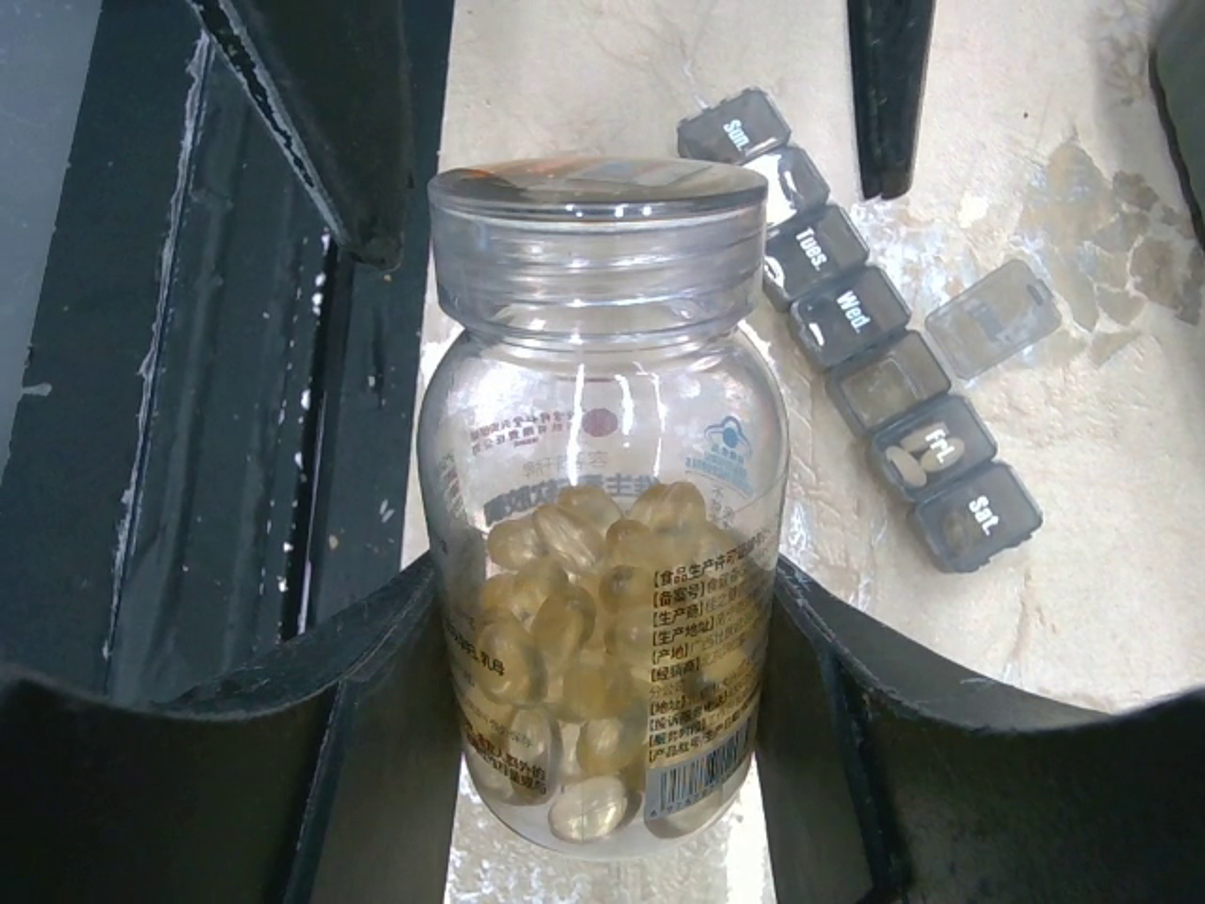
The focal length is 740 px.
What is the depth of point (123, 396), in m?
0.283
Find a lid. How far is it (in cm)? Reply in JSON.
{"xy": [533, 236], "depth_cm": 7.4}
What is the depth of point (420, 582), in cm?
11.5
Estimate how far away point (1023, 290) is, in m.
0.245
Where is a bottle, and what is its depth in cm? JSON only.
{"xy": [605, 419], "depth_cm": 8.6}
